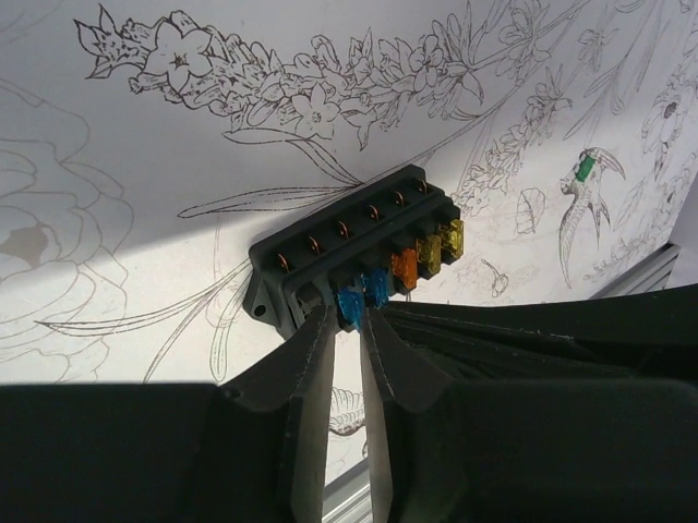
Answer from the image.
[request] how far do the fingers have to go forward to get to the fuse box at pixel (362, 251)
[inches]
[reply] About 1.4in
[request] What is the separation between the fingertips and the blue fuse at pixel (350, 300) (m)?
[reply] About 0.023m
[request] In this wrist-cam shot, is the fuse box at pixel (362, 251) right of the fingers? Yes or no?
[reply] Yes
